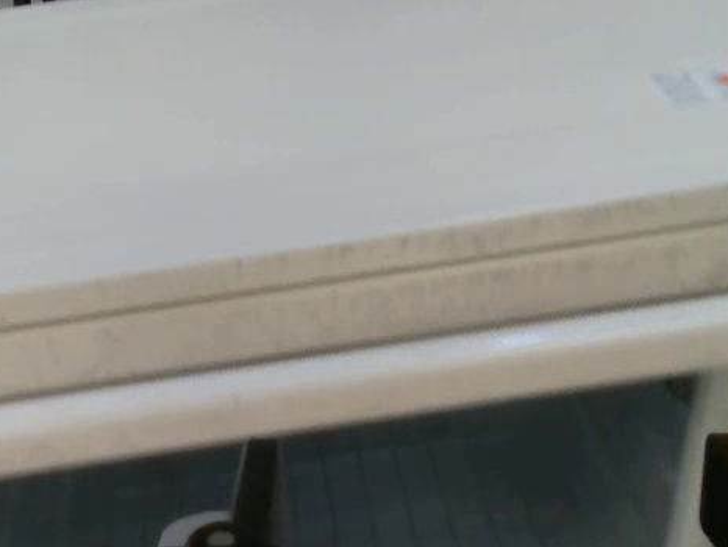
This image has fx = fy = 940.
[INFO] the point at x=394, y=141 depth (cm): 40.1
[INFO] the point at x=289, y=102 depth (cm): 44.0
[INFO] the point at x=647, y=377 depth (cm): 33.0
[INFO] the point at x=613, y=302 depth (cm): 37.2
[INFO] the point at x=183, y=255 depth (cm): 34.7
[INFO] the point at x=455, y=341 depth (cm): 32.4
